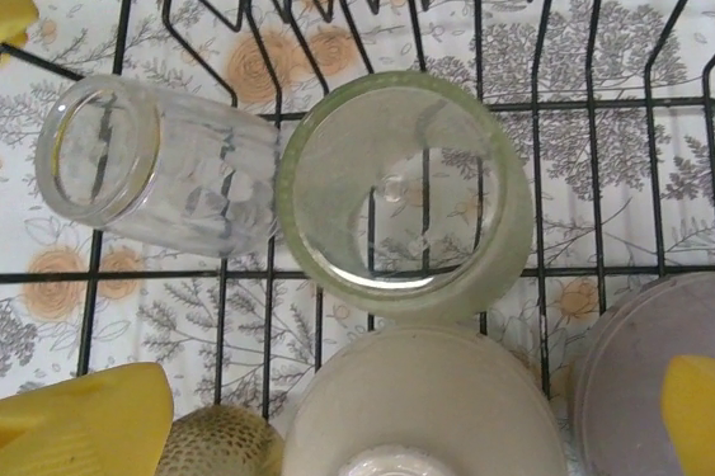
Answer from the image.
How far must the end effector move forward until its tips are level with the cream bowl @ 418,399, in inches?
1.8
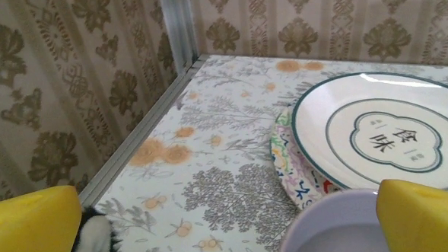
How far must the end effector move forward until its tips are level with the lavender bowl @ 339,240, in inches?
1.9
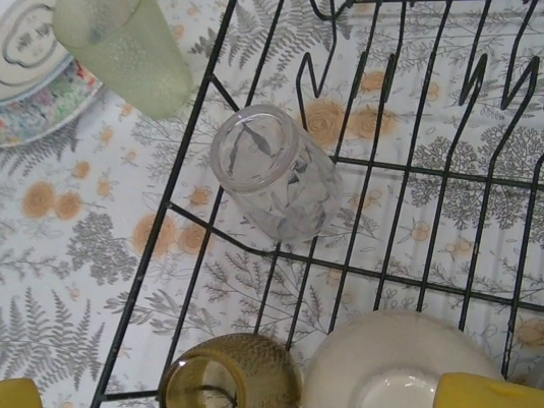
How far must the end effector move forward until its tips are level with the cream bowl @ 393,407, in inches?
2.6
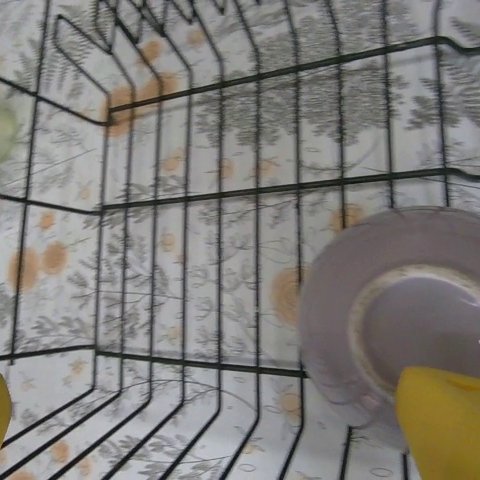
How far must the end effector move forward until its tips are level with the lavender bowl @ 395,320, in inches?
1.8
